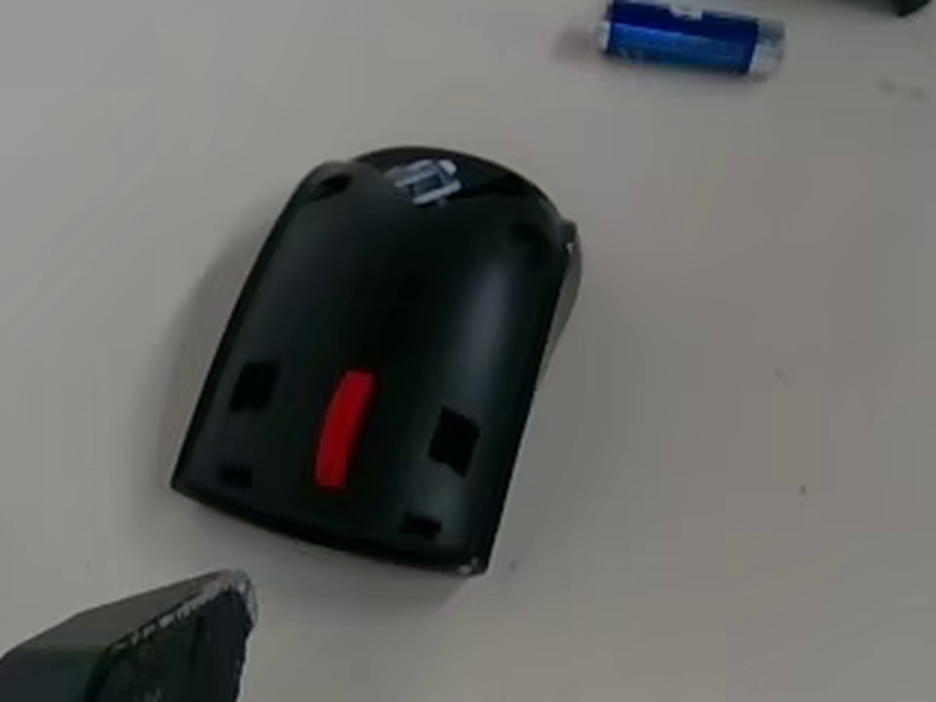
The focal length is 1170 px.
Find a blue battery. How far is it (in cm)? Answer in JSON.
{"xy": [659, 34], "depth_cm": 29.8}
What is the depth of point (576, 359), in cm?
25.0
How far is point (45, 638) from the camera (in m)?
0.077
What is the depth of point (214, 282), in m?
0.251
